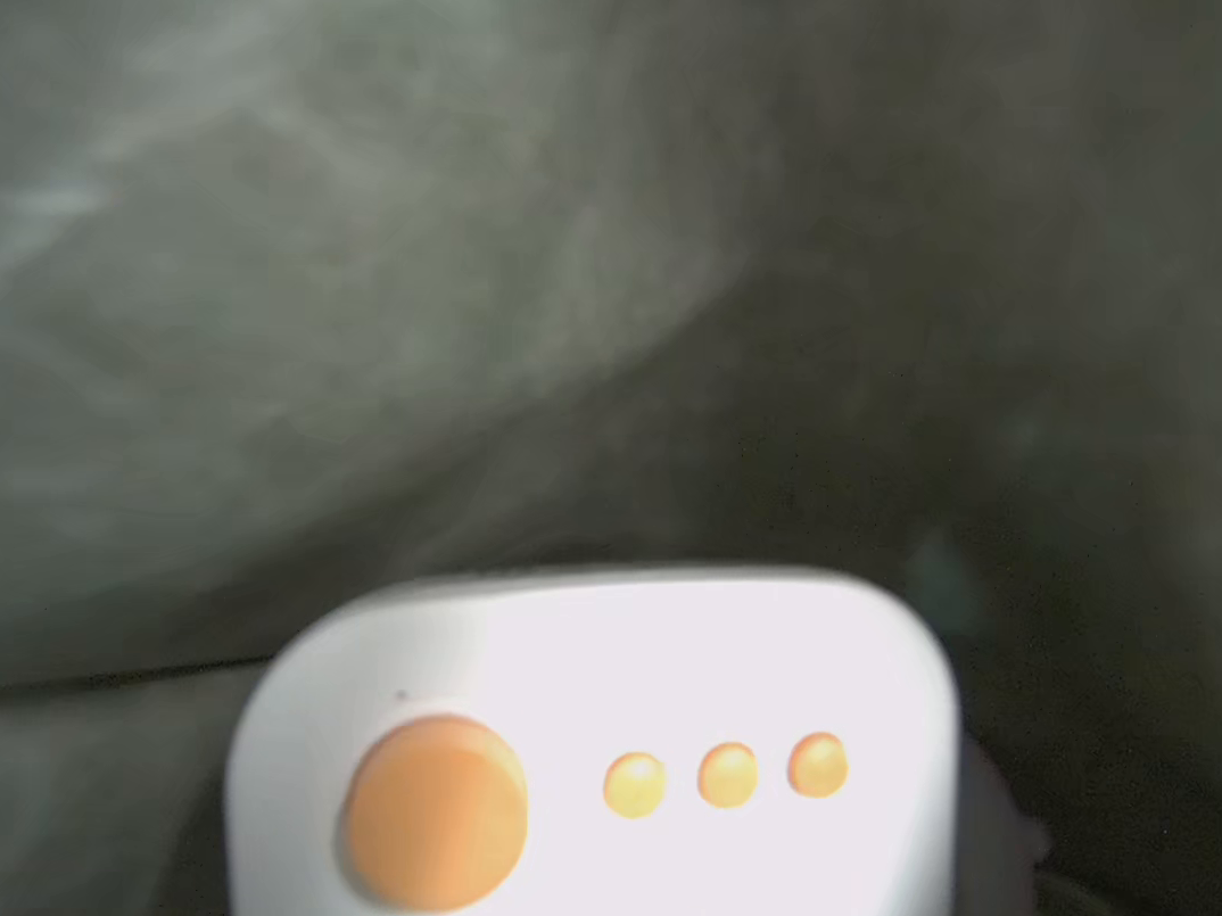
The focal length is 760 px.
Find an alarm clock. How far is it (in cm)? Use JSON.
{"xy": [595, 799], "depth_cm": 6.5}
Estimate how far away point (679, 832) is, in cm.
6.6
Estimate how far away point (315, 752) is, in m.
0.06
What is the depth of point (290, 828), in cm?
6.1
